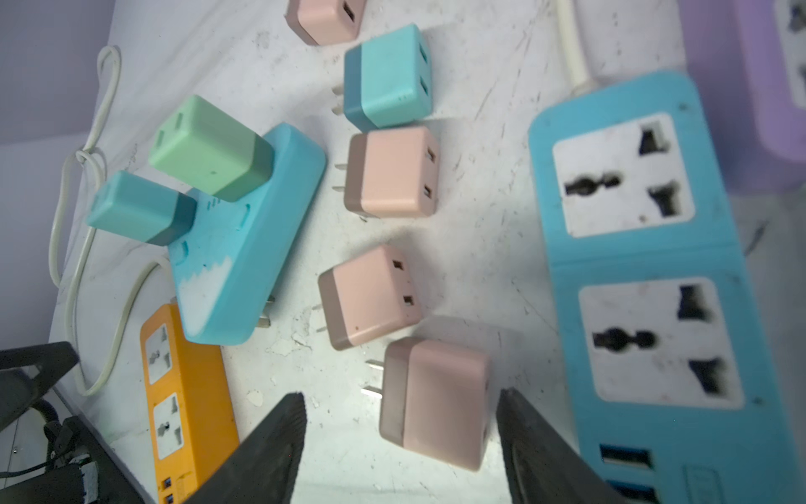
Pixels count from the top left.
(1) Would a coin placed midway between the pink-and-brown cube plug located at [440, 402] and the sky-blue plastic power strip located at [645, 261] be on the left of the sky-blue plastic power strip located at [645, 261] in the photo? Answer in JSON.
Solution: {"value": "yes"}
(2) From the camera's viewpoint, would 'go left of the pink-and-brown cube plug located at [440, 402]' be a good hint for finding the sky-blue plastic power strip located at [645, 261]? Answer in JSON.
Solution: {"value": "no"}
